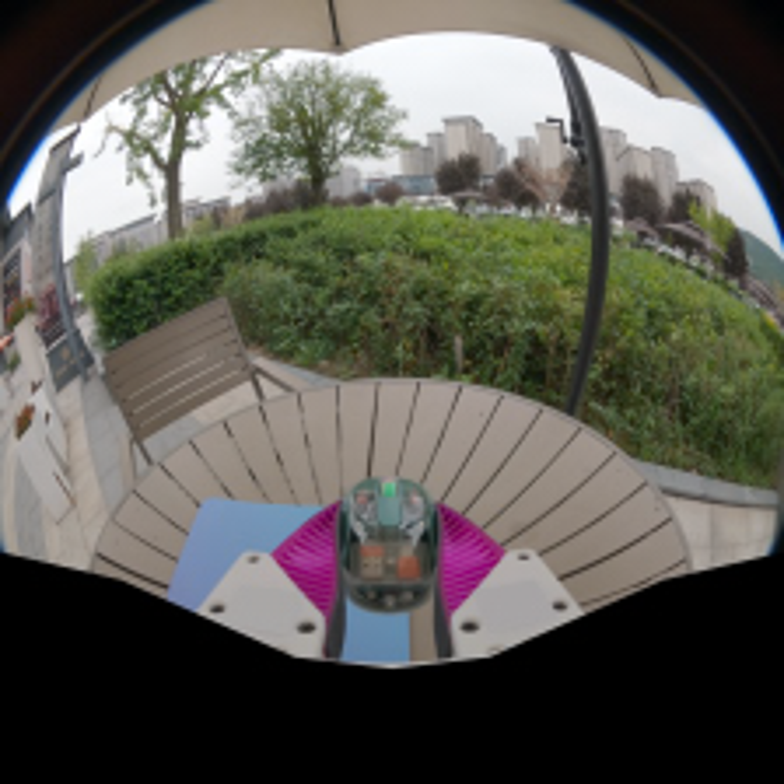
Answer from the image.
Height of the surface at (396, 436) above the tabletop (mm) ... 0
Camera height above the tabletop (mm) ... 289
